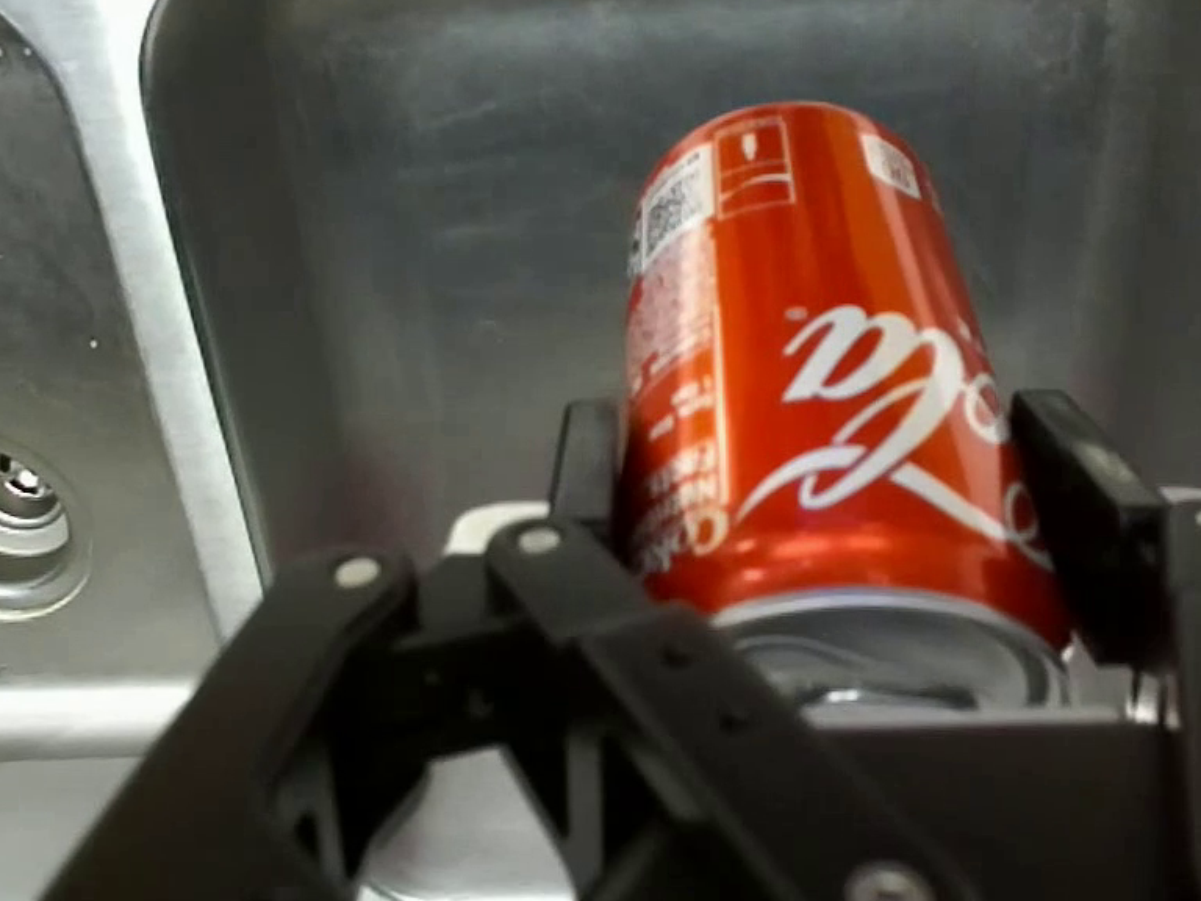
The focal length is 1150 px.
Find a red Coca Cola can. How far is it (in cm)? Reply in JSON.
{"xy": [831, 254], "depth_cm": 14.6}
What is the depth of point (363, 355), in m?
0.510
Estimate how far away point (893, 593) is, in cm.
11.3
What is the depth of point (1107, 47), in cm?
43.0
